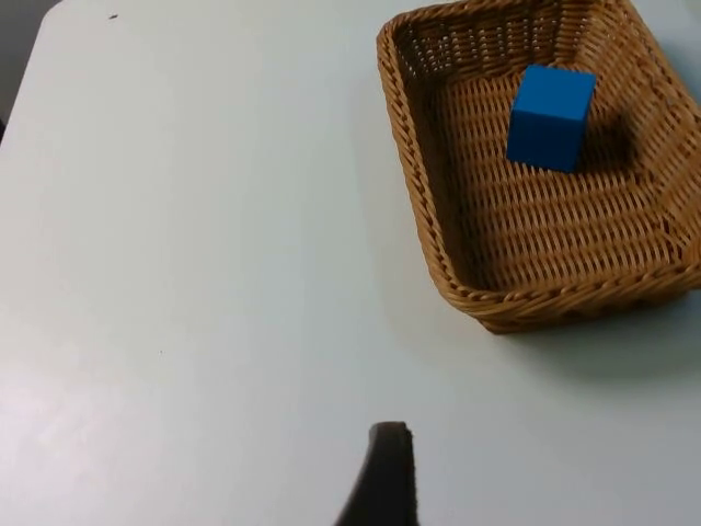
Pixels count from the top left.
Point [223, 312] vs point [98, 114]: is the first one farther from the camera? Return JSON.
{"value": false}
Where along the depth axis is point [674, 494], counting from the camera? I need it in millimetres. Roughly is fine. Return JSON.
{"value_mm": 371}
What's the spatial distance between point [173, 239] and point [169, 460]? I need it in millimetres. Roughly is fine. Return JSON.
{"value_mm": 176}
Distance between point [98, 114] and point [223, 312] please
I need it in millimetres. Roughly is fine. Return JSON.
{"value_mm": 262}
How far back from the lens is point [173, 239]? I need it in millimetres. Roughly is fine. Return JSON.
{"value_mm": 517}
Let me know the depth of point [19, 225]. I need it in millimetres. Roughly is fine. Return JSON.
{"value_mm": 543}
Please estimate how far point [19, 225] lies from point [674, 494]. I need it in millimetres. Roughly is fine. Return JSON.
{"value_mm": 502}
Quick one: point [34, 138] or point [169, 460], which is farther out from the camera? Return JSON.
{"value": "point [34, 138]"}
